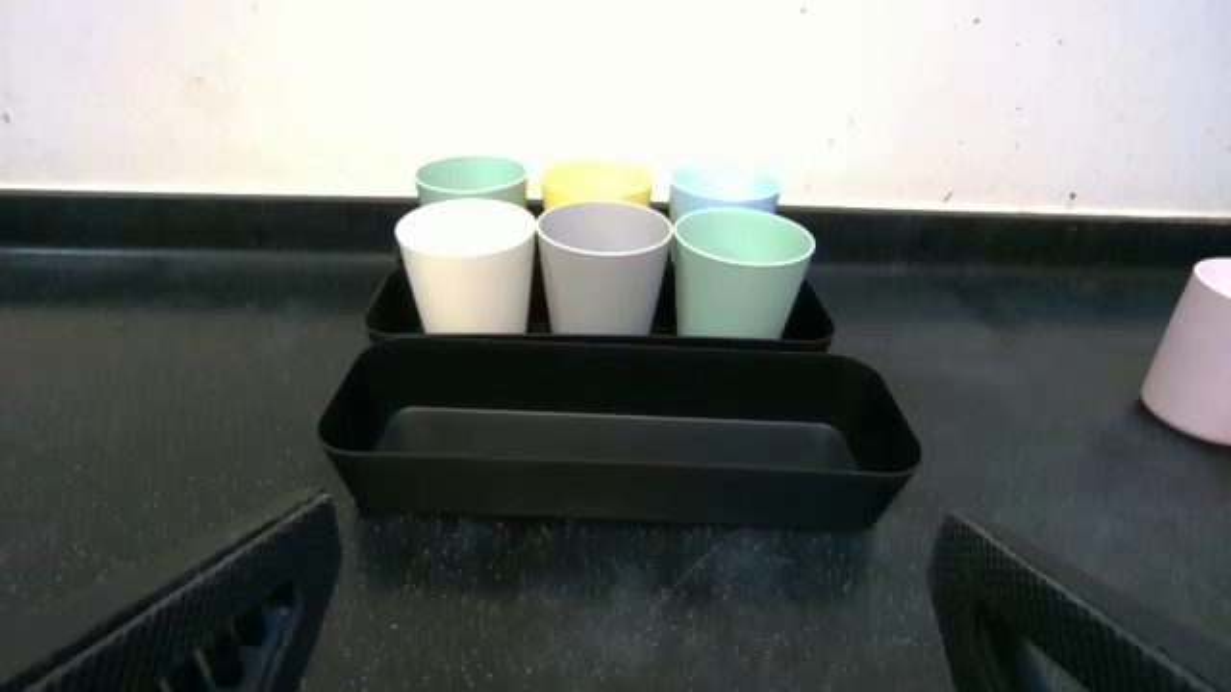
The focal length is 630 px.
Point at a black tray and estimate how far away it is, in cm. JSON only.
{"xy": [520, 429], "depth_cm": 33.8}
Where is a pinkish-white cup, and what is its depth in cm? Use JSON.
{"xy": [1185, 393], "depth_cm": 35.3}
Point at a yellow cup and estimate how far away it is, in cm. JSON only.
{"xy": [579, 181], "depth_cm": 41.9}
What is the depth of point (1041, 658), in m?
0.07
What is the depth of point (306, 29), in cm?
43.5
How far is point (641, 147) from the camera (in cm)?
48.7
